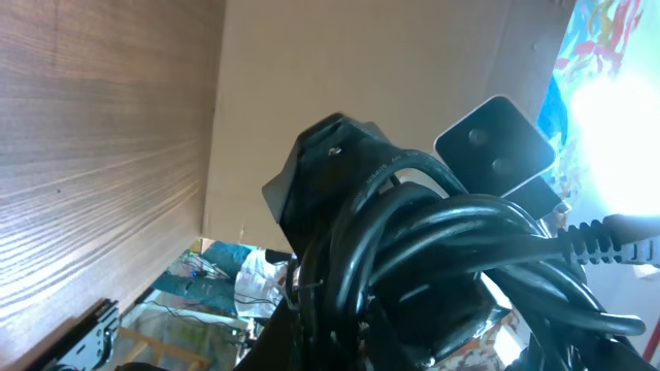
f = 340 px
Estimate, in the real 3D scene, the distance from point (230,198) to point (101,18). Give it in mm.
542 millimeters.

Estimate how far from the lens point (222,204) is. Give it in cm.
89.9 centimeters.

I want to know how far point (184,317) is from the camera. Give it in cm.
233.1 centimeters.

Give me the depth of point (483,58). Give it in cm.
77.2 centimeters.

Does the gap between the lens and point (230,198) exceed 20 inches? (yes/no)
Yes.

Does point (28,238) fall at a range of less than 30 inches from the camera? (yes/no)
Yes.

